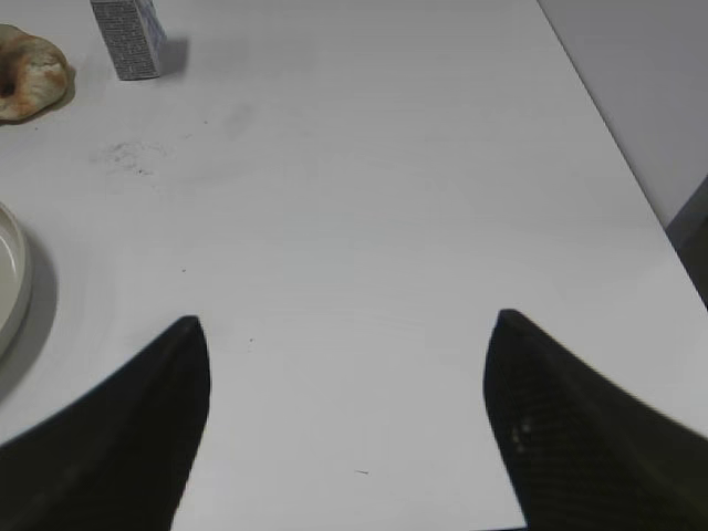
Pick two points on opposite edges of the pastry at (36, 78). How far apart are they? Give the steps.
Actual size ≈ 7.1 cm
Edge pixels: (36, 35), (36, 115)
Size in the image = 115 - 35 = 80 px
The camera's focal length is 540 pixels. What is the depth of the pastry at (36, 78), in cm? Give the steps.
Distance = focal length × actual size / size in the image = 540 × 7.1 / 80 = 47.9 cm
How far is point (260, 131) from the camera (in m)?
0.474
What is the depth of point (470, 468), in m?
0.292
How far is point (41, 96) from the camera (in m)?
0.469
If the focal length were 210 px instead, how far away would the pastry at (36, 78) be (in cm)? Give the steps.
Distance = focal length × actual size / size in the image = 210 × 7.1 / 80 = 18.6 cm
